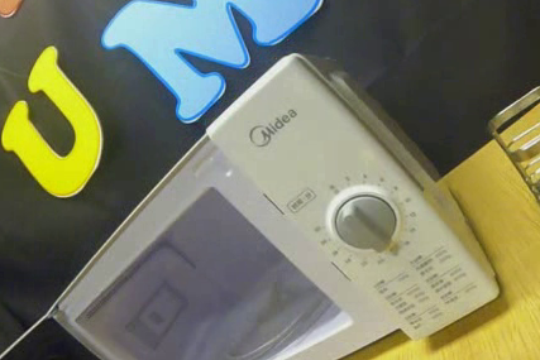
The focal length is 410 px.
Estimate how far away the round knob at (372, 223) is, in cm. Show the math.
True size: about 4.0 cm
Endpoints: (335, 212), (395, 230)
Size in pixels = sqrt((395 - 335)^2 + (230 - 212)^2) = 63 px
Depth = focal length * true size / size in pixels = 410 * 4.0 / 63 = 26.0 cm
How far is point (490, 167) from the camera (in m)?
0.467
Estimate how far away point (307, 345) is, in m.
0.341
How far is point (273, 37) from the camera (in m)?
0.608
